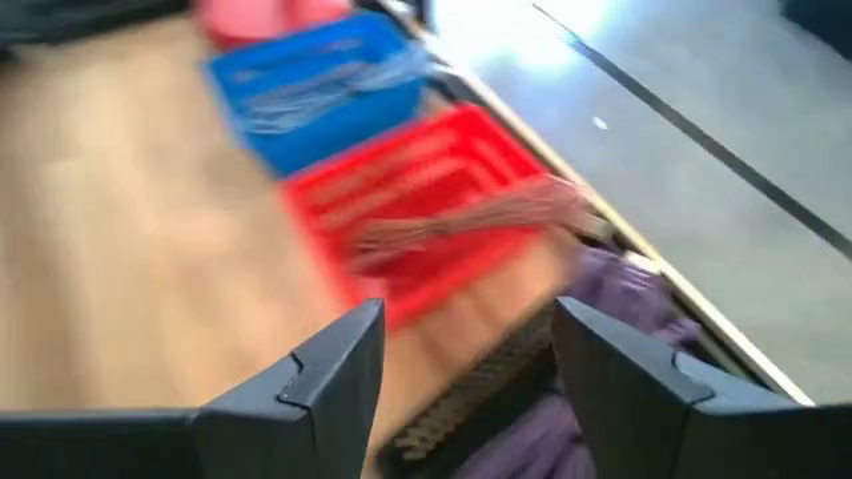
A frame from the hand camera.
The z-distance from the camera to the blue basket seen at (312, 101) is 0.358 m.
The lateral move that lines the hand up with the blue basket is 0.113 m left.
In the gripper frame, the vertical correction needed to align with the blue basket is 0.037 m up.
